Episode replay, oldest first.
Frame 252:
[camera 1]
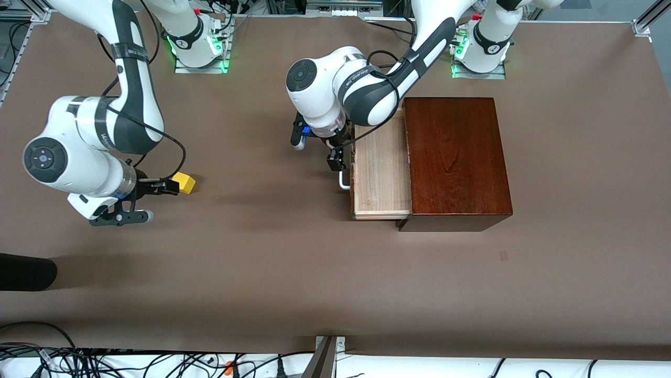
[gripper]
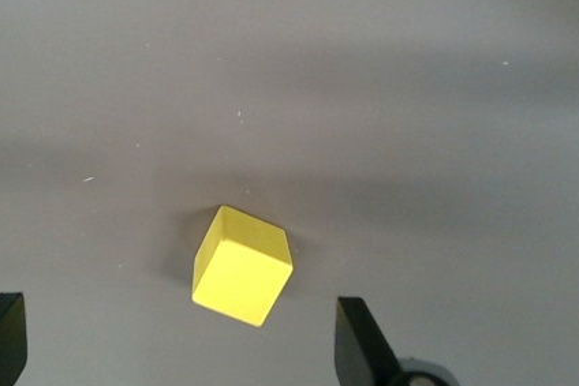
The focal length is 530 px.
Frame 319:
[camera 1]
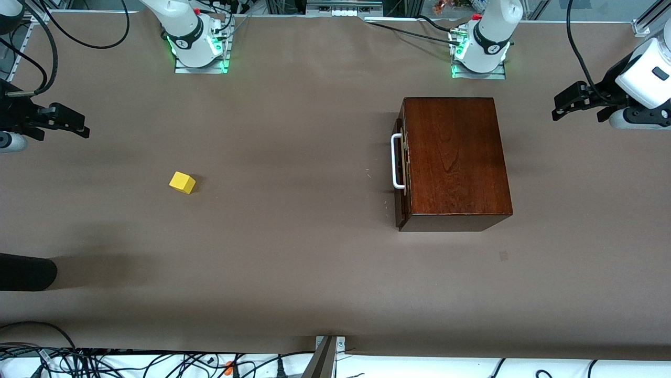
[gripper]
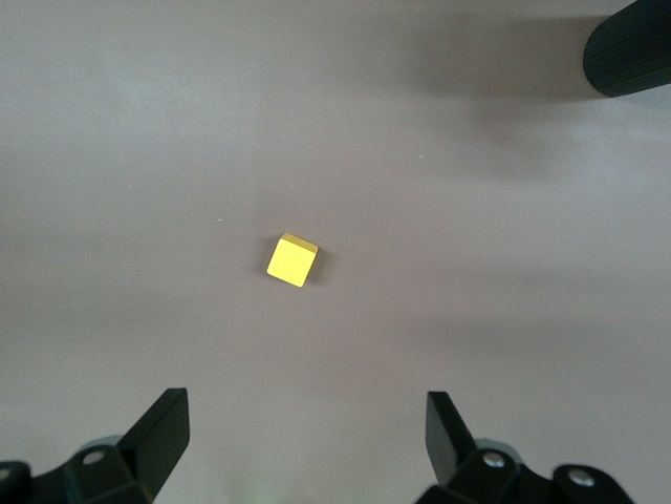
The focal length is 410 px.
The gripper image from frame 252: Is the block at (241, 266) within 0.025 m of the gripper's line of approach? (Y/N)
N
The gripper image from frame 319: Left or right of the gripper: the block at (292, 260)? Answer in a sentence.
With respect to the fingers, the block at (292, 260) is located on the left.
